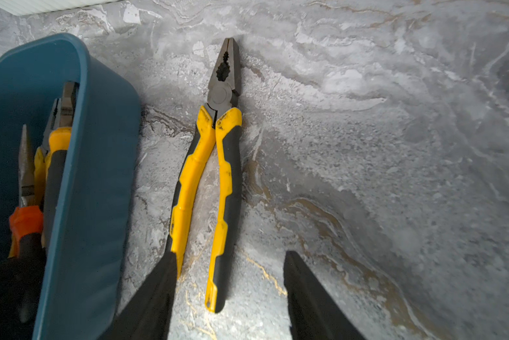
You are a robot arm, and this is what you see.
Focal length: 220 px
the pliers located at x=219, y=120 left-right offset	10 mm to the left
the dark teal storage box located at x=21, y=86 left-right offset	220 mm to the left
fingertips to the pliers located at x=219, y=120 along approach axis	81 mm
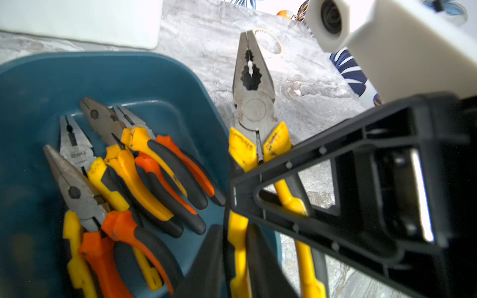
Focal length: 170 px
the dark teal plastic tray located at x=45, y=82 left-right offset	164 mm to the left
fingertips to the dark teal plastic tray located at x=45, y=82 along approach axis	87 mm
